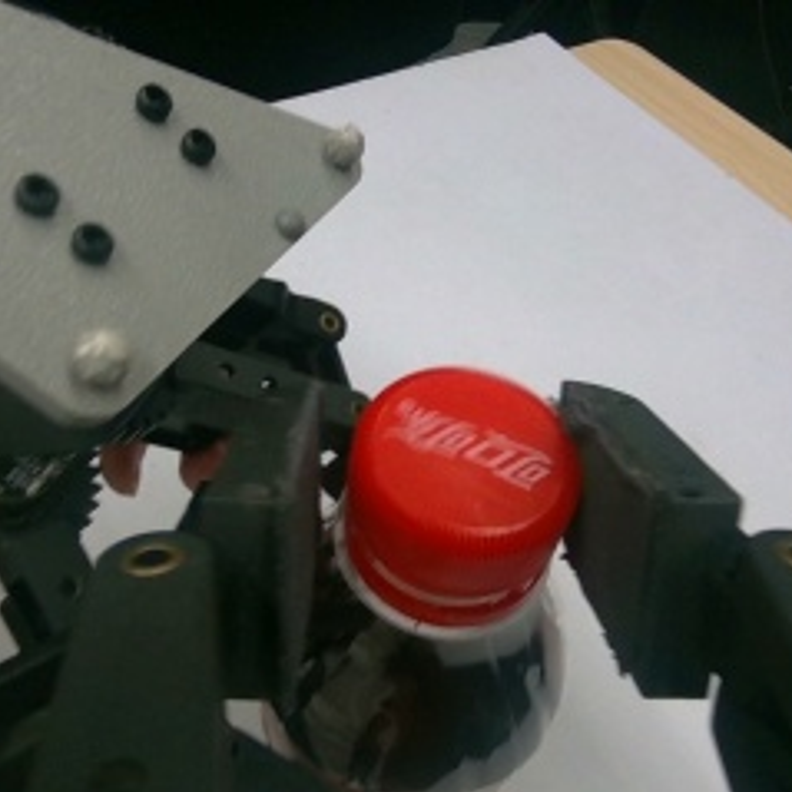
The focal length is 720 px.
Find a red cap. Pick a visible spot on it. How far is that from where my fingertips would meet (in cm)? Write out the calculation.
Where the fingertips would meet: at (433, 439), depth ~ 11.2 cm
Red cap: at (462, 458), depth ~ 10.7 cm
Ahead = object depth - fingertip depth = 10.7 - 11.2 = -0.5 cm
Right of the fingertips ~ 0.4 cm
Down from the fingertips ~ 0.3 cm
Total distance = sqrt(ahead**2 + right**2 + down**2) = sqrt((-0.5)**2 + 0.4**2 + 0.3**2) = 0.7 cm
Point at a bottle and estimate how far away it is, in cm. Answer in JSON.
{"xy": [419, 714], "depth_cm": 12.1}
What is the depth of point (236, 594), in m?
0.087
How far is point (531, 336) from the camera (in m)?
0.378
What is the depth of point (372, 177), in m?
0.452
